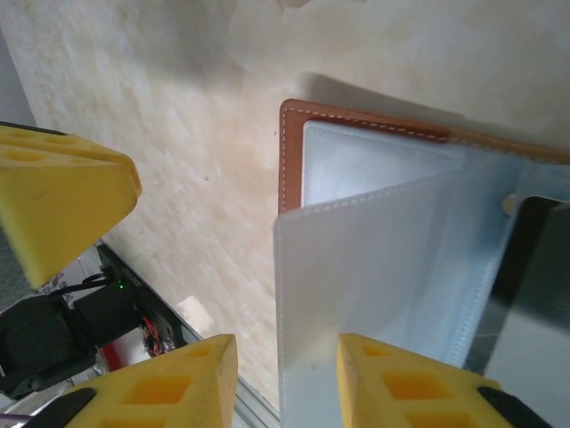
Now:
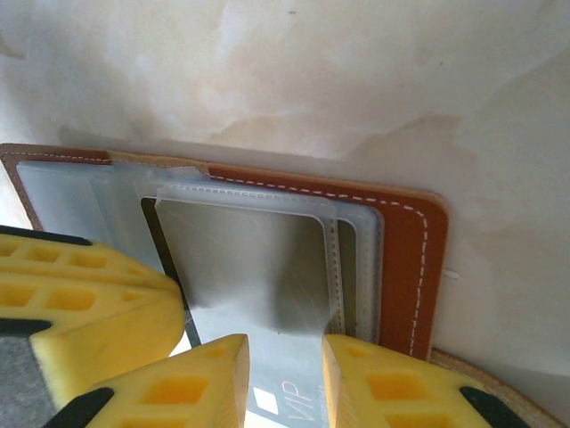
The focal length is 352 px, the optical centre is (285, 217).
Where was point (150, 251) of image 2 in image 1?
[473, 248]
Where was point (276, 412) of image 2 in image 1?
out of view
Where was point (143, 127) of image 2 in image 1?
[532, 108]
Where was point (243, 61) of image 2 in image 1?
out of view
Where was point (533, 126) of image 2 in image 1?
out of view
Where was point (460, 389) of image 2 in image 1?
on the gripper
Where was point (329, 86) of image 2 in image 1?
out of view
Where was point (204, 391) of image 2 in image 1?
on the gripper
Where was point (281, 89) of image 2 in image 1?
out of view
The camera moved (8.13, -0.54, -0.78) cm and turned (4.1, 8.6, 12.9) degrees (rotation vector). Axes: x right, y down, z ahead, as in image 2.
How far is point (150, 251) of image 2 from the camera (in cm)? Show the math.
Same point in image 1: (473, 248)
Lens distortion: small
With the camera's turn undone = (473, 248) rotated by (-4.1, -8.6, -12.9) degrees = (415, 236)
Parallax in x = 415 - 150 = 265 px
Pixels from centre = 415 - 285 = 130 px
Depth = (focal length * move right - pixels from centre * move ahead) / parallax = (352 * 8.13 - 130 * (-0.78)) / 265 = (2861.76 - (-101.4)) / 265 = 2963.16 / 265 = 11.2 cm
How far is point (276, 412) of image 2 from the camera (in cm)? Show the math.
Same point in image 1: out of view, so can't triangulate
Estimated depth: about 12.1 cm
